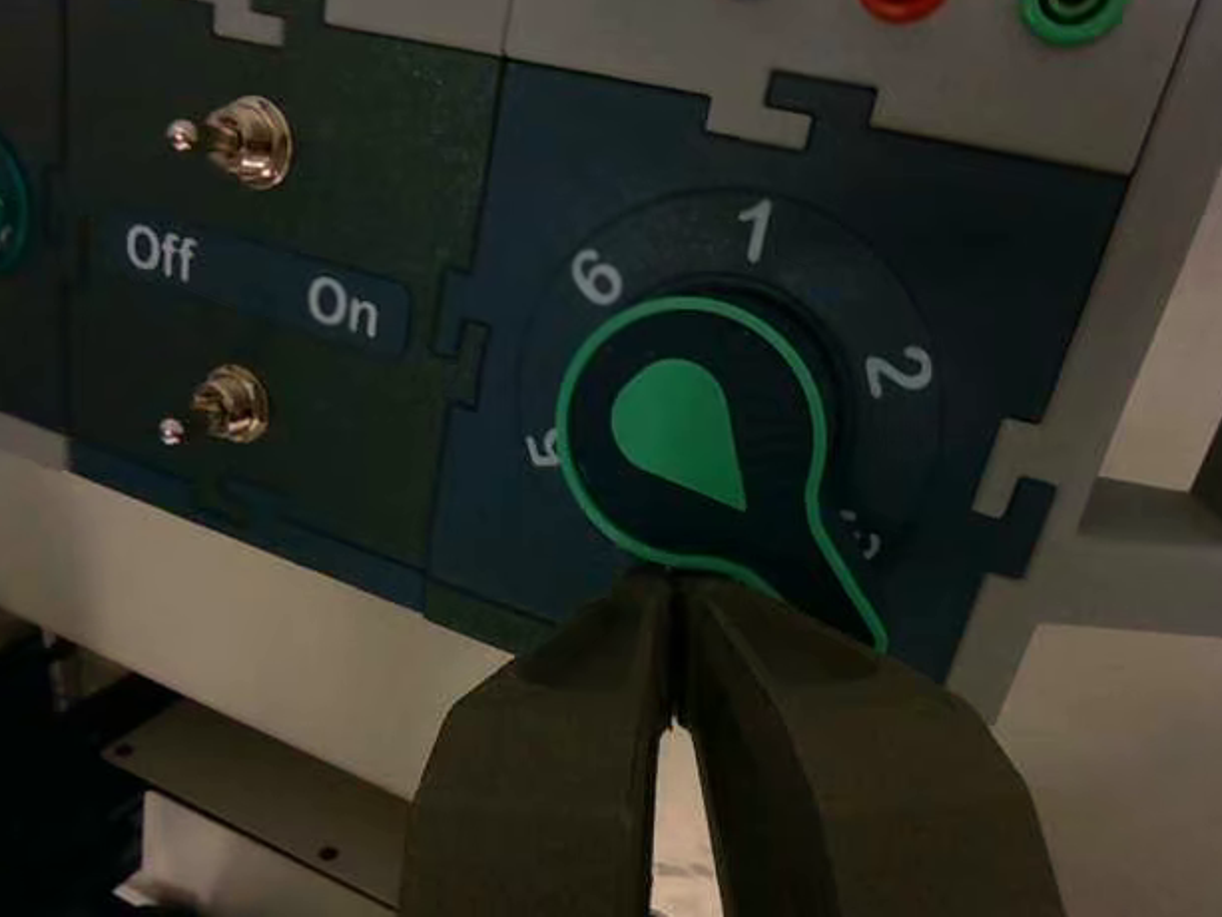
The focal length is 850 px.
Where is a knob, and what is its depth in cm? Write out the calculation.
Pixel: (250, 134)
Edge pixels: (220, 166), (255, 97)
Span in the image = sqrt((255 - 220)^2 + (166 - 97)^2) = 77 px
True span: about 1.5 cm
Distance = focal length * true span / span in the image = 850 * 1.5 / 77 = 16.6 cm
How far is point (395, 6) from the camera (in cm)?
14.8
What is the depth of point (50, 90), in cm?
17.8
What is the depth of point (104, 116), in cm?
17.4
